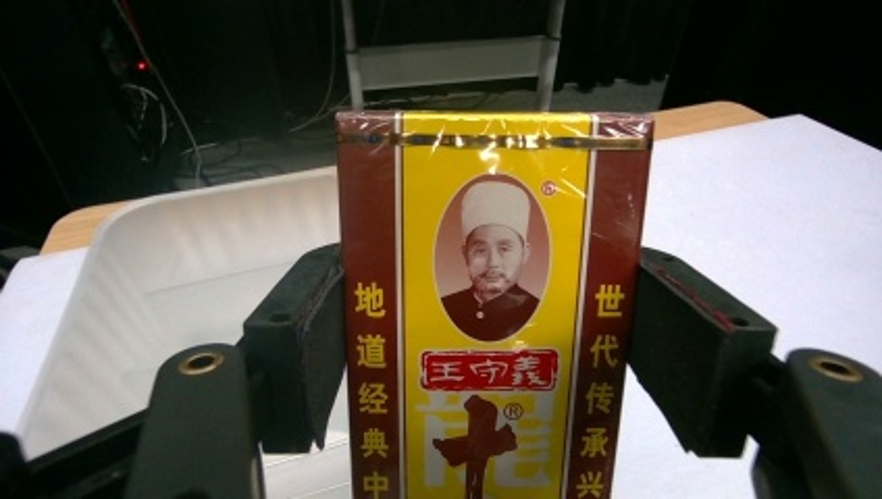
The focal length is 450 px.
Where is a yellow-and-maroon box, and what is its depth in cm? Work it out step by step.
Pixel: (491, 312)
Opposite edges: (348, 304), (631, 304)
Apparent size = 631 − 348 = 283 px
True size ≈ 5.4 cm
Depth = focal length × true size / apparent size = 450 × 5.4 / 283 = 8.6 cm
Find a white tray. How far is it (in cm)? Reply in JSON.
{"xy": [175, 281], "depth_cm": 23.5}
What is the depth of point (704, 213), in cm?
38.4
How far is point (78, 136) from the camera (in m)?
1.053
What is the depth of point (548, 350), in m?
0.088
